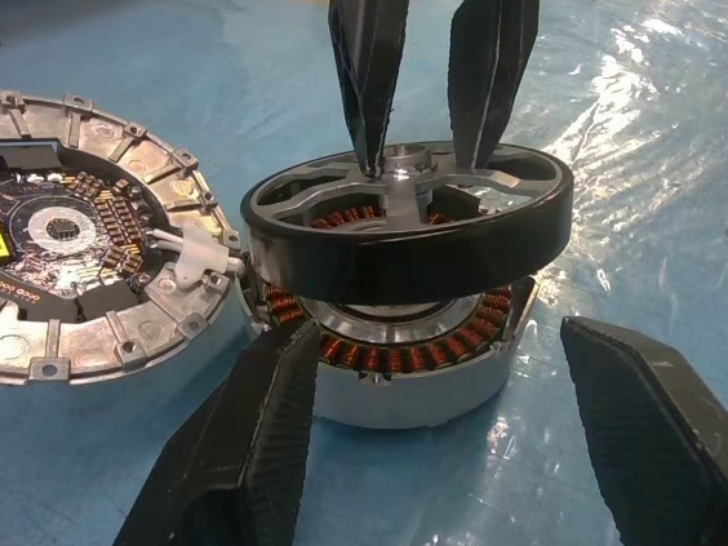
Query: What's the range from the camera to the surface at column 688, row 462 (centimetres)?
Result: Roughly 6.0 cm.
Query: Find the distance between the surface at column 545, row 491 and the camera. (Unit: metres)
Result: 0.141 m from the camera.
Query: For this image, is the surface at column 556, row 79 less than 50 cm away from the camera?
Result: yes
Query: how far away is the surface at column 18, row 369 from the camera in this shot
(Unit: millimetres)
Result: Approximately 112 mm.
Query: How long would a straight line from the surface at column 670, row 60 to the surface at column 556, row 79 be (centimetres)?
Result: Just about 11.3 cm.
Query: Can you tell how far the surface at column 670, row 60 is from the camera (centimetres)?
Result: The depth is 39.2 cm.
